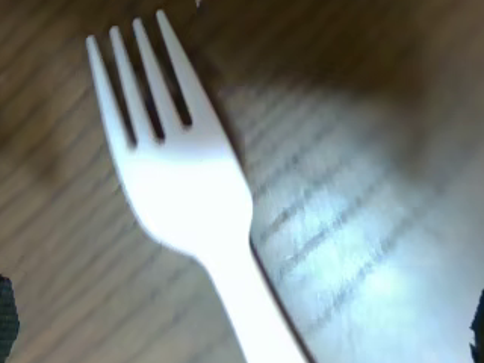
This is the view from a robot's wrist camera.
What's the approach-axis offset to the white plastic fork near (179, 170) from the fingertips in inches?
0.8
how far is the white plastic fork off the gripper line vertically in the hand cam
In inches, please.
0.8 up
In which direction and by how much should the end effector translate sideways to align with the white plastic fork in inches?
0.5 to the left
